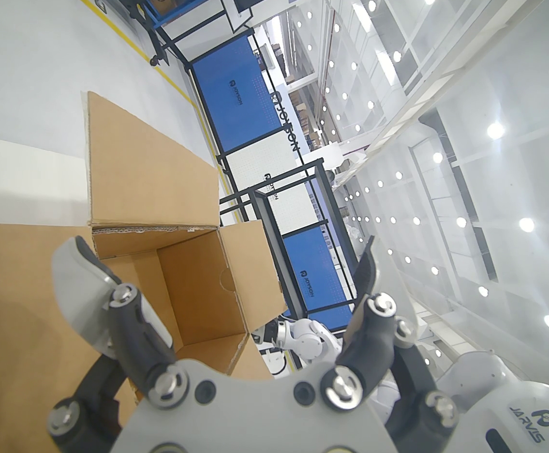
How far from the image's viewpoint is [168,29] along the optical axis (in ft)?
8.620

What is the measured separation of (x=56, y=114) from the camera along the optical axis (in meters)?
0.979

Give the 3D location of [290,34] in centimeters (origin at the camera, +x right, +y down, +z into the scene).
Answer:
(37.2, -422.3, 500.4)

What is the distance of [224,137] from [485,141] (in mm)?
4133

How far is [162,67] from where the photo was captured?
241.7 cm

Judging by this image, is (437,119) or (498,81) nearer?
(498,81)

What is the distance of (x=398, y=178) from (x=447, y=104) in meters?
1.700

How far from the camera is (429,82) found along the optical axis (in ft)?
12.053

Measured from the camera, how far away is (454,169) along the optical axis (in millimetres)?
4318

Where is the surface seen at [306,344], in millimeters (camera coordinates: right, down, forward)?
(91, 331, 646)

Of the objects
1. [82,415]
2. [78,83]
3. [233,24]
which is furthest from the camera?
[233,24]

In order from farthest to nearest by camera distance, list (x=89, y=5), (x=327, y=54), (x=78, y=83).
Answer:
(x=327, y=54) → (x=89, y=5) → (x=78, y=83)

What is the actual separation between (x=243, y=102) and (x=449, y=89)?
359.9cm

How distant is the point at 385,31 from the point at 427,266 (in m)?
4.809

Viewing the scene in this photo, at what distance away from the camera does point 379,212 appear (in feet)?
20.075

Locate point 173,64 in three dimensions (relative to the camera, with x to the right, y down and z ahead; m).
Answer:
(-1.252, -2.032, 2.751)

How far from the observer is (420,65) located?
3.835 meters

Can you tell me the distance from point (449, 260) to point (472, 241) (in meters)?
0.657

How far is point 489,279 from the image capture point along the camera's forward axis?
14.116 feet

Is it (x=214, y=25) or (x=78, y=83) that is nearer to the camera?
(x=78, y=83)

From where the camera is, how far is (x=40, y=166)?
0.298m

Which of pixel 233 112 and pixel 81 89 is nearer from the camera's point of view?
pixel 81 89
